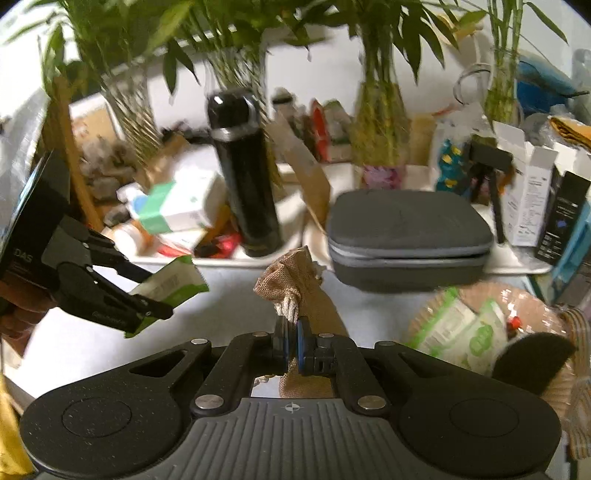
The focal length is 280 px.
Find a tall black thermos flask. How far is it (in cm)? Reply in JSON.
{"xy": [232, 110], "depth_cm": 26.4}
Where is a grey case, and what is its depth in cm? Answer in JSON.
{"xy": [390, 240], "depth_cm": 28.7}
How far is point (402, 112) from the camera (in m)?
0.385
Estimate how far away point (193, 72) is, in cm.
43.4
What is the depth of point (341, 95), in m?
0.807
